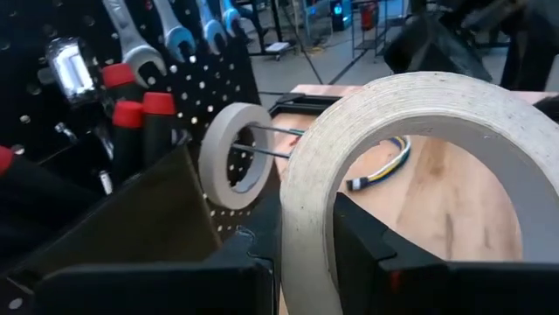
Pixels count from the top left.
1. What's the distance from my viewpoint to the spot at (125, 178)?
around 14.9 centimeters
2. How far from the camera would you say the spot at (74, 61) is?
around 15.7 centimeters
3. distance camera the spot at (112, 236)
around 12.4 centimeters
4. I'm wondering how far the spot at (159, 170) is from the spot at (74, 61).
around 8.3 centimeters
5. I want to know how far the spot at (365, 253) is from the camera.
around 6.9 centimeters
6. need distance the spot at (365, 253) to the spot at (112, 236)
around 11.1 centimeters
